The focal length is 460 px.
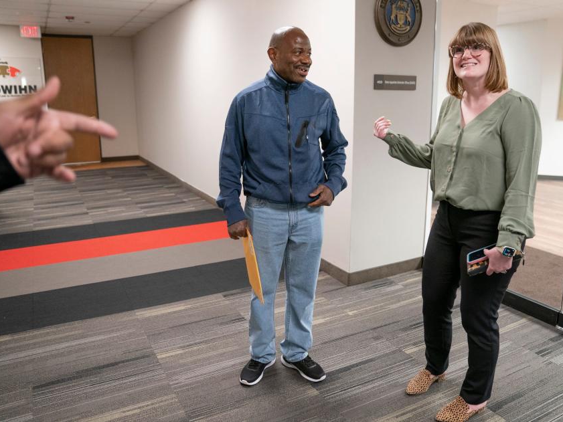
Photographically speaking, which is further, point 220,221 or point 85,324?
point 220,221

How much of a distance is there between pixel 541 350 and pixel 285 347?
1.35 meters

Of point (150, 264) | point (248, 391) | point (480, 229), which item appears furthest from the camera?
point (150, 264)

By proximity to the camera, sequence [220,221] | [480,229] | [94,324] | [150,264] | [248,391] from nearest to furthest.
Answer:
[480,229] → [248,391] → [94,324] → [150,264] → [220,221]

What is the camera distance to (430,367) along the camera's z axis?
2.08 m

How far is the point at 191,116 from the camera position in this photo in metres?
6.24

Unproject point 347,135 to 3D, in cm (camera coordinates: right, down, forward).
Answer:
(44, -51, 311)

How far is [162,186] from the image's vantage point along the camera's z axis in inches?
277

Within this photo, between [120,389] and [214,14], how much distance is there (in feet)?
14.0

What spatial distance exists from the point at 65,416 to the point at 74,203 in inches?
178

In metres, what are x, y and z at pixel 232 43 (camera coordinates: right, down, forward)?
(-0.50, -1.72, 4.78)

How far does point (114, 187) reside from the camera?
6.98 meters

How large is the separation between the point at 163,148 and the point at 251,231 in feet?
20.5

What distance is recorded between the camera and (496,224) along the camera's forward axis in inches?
64.9

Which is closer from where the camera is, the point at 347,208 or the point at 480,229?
the point at 480,229

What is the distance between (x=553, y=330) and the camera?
2603 millimetres

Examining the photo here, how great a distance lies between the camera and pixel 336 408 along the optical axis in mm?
1969

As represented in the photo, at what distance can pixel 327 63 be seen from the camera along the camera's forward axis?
129 inches

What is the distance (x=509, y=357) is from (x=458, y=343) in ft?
0.83

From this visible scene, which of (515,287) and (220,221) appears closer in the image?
(515,287)

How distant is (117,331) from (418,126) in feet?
7.88

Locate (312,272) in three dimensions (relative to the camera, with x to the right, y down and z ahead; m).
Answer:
(0.14, 0.28, 2.10)

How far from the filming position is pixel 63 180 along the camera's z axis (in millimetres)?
756
